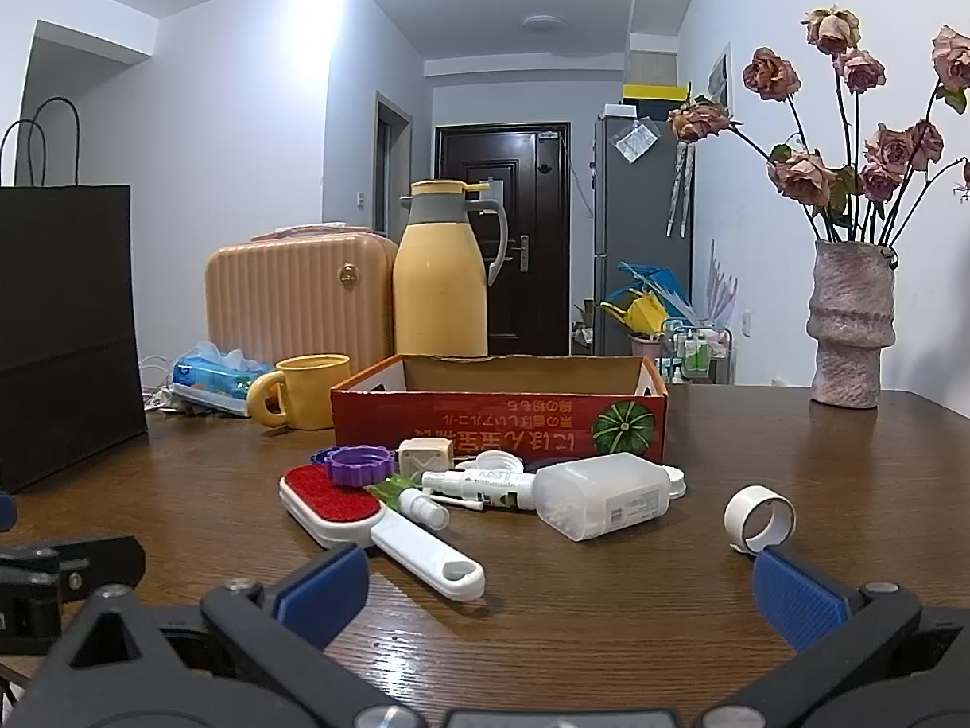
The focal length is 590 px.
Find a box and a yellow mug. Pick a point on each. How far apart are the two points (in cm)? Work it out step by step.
Box: pixel (537, 407), depth ≈ 54.7 cm
Yellow mug: pixel (303, 379), depth ≈ 65.7 cm
Offset in the image plane ≈ 28.7 cm
Depth offset = 65.7 − 54.7 = 11.0 cm
Straight-line distance = √(offset in the image plane² + depth offset²) = √(28.7² + 11.0²) = 30.7 cm
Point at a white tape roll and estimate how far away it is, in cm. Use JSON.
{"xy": [753, 504], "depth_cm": 37.4}
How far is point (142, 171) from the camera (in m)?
2.74
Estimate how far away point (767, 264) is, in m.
1.87
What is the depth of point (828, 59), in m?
1.19
